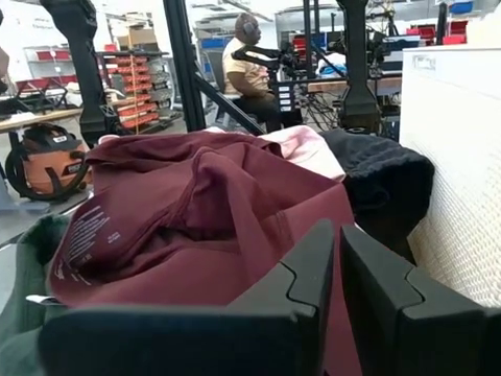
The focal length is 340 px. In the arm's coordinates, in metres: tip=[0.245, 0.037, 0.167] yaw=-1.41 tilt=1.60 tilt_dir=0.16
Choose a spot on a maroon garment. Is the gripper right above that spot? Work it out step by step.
Maroon garment: pixel (161, 245)
Where the gripper would land: (338, 348)
Gap right in the picture ≈ -0.101 m
Gap up in the picture ≈ 0.088 m
Picture right, in the arm's axes = (cos(yaw), sin(yaw)) = (cos(-1.41), sin(-1.41)) = (0.160, -0.987)
Picture up, in the arm's axes = (-sin(yaw), cos(yaw)) = (0.987, 0.160)
Move = gap right · picture right + gap up · picture up = -0.101 · (0.160, -0.987) + 0.088 · (0.987, 0.160) = (0.071, 0.114) m
Goal = tip + move = (0.245, 0.037) + (0.071, 0.114) = (0.316, 0.151) m
Distance to move = √(0.071² + 0.114²) = 0.134 m
Lined up (within 0.02 m)? 0.134 ≥ 0.02, so no
